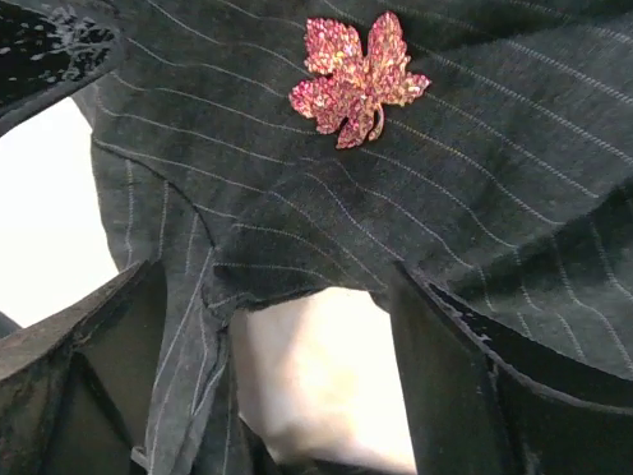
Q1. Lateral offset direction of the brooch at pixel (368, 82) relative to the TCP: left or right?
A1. right

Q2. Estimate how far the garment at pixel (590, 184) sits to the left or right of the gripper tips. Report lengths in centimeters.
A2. right 8.3 cm

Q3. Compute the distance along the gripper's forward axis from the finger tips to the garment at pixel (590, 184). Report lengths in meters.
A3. 0.014 m

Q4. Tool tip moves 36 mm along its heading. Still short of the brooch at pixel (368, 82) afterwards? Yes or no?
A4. yes

